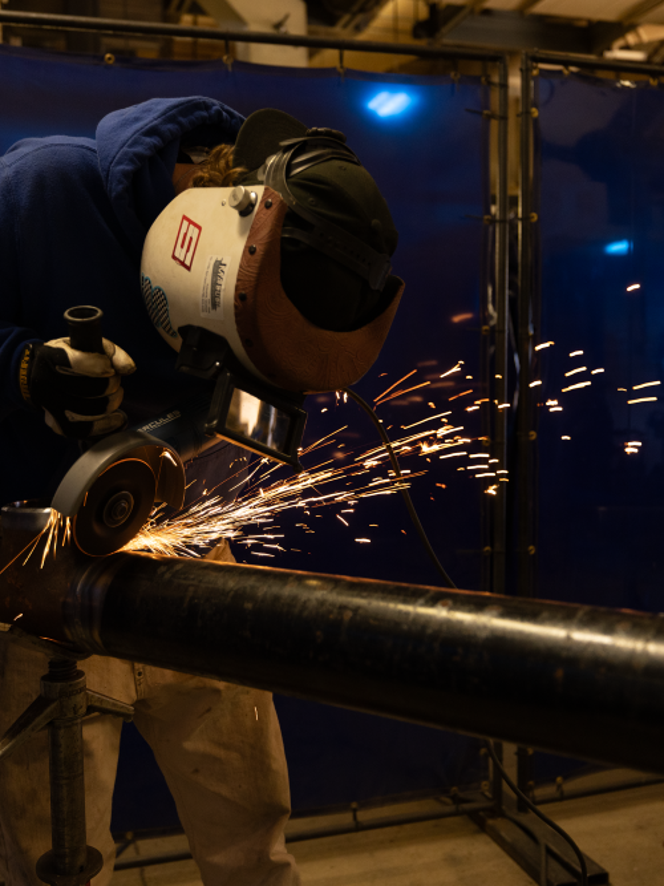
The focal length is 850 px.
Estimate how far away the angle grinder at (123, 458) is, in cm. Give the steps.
Edges: (69, 308), (179, 507)
True size ≈ 27.8 cm
Size in pixels = √((179 - 69)² + (507 - 308)²) = 227 px
Depth = focal length · true size / size in pixels = 850 · 27.8 / 227 = 104.1 cm
